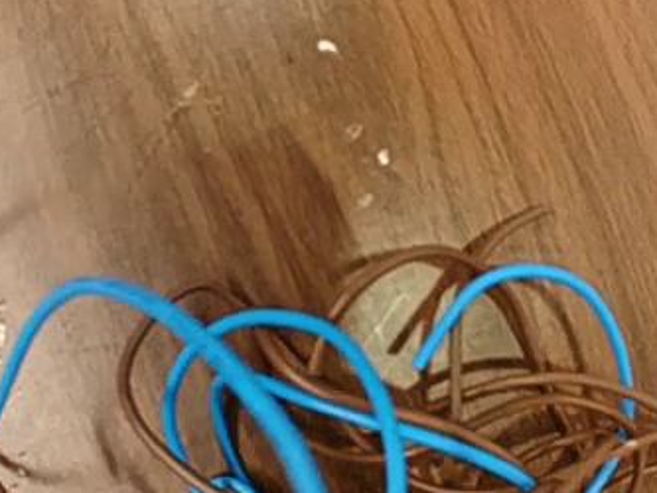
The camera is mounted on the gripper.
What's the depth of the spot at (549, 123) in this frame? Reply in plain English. 4.4 inches from the camera.
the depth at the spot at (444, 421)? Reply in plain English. 3.9 inches.
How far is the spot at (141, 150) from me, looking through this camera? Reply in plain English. It's 4.3 inches away.
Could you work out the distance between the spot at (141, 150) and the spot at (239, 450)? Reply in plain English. Looks like 2.1 inches.
